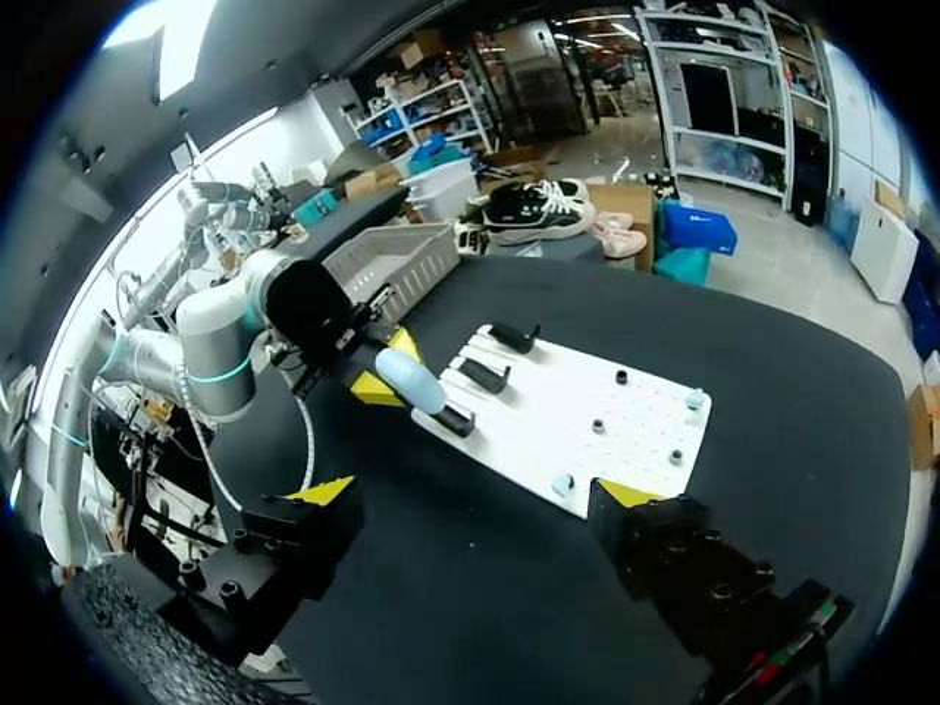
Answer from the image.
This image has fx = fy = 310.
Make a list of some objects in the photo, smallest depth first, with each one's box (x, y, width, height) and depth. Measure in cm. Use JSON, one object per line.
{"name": "white pegboard", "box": [411, 325, 301, 192], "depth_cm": 29.1}
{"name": "gray plastic crate", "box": [325, 223, 135, 100], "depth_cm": 47.8}
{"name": "black sneaker", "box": [483, 187, 113, 58], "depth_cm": 71.1}
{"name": "pink shoe", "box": [592, 213, 56, 47], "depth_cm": 77.6}
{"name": "blue box", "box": [662, 201, 75, 55], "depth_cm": 95.1}
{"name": "cardboard box", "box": [588, 184, 69, 89], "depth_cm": 98.0}
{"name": "cardboard box", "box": [345, 163, 57, 37], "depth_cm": 197.3}

